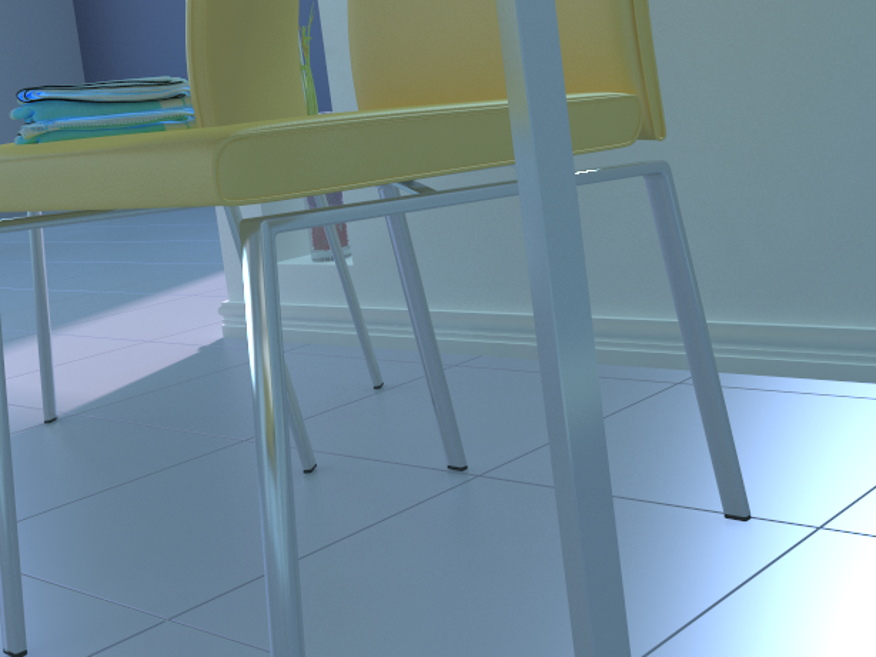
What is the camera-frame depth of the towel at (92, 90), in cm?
148.6
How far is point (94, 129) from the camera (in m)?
1.483
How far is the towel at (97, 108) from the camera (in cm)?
149.0
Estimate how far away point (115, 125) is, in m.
1.477
